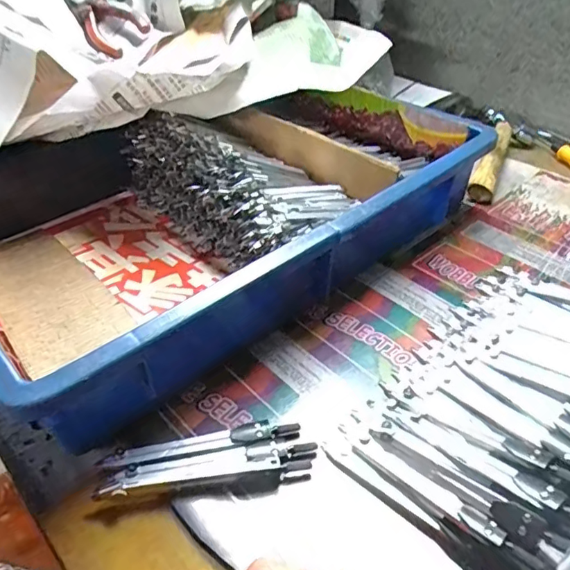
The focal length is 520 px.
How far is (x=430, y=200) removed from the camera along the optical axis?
0.43 m

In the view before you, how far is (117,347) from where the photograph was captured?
0.884 feet

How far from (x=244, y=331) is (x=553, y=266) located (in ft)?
0.86

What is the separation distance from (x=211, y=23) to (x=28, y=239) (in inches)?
11.25

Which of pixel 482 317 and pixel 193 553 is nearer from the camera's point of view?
pixel 193 553

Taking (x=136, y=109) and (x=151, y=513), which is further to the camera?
(x=136, y=109)

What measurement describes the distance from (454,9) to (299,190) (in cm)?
37.1

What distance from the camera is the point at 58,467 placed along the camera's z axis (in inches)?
11.84

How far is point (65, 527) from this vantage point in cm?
27.5

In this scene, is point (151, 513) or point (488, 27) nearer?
point (151, 513)

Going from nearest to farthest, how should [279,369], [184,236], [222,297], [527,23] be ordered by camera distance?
[222,297] < [279,369] < [184,236] < [527,23]

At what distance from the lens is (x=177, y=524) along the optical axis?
0.27 metres

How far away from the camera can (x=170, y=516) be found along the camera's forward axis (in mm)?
275

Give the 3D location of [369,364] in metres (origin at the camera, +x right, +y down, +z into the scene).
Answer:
(0.057, 0.054, 0.355)

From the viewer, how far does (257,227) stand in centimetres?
39.1

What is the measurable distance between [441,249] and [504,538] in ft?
0.84

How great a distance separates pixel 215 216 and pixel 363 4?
33.8 centimetres

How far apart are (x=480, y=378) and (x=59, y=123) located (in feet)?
1.23

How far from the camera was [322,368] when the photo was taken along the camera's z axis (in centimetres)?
35.5

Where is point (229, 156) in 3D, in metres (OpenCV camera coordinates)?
(-0.044, -0.102, 0.411)

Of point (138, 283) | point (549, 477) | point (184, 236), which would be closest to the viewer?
point (549, 477)

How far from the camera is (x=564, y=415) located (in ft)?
0.93

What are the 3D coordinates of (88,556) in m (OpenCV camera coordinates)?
(-0.100, 0.138, 0.264)
